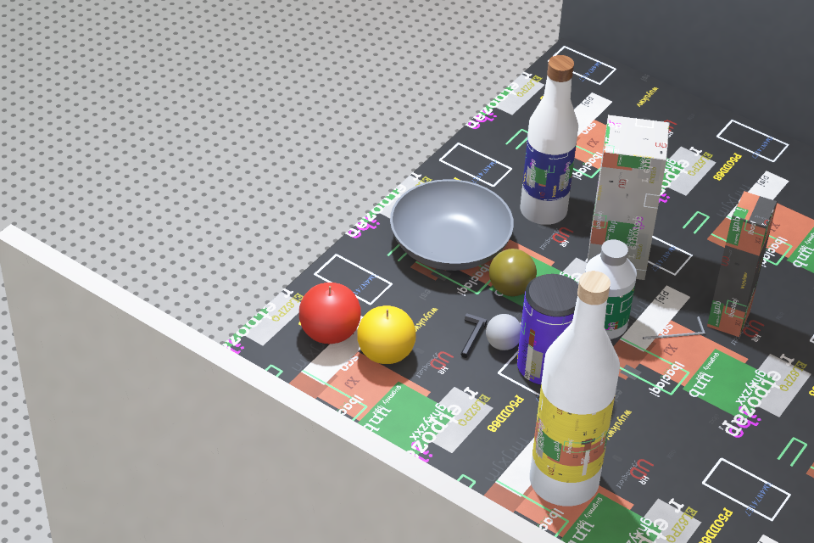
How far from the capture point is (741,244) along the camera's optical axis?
6.297 feet

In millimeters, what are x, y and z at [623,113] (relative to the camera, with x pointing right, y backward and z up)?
(292, -2304, 213)

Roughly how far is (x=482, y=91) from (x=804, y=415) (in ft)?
6.037

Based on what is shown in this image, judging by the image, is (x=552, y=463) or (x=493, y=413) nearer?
(x=552, y=463)

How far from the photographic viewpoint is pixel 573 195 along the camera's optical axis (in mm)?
2182

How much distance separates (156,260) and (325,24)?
822mm

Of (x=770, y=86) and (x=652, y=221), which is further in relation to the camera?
(x=770, y=86)

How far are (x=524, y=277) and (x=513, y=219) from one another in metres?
0.152

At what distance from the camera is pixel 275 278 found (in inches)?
127.38

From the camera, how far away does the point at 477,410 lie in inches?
75.54

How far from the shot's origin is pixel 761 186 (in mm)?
2207

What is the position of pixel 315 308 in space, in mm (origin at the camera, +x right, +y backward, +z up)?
(-105, -1942, -42)

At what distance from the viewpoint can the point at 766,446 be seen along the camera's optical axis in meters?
1.894

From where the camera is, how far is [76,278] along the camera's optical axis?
151.5 cm

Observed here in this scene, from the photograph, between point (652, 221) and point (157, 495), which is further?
point (652, 221)

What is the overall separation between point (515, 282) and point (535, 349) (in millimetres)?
129

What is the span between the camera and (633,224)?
2.016 meters

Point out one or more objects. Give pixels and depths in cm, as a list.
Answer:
- hex key (680, 334): 200.9 cm
- bottle (576, 401): 170.9 cm
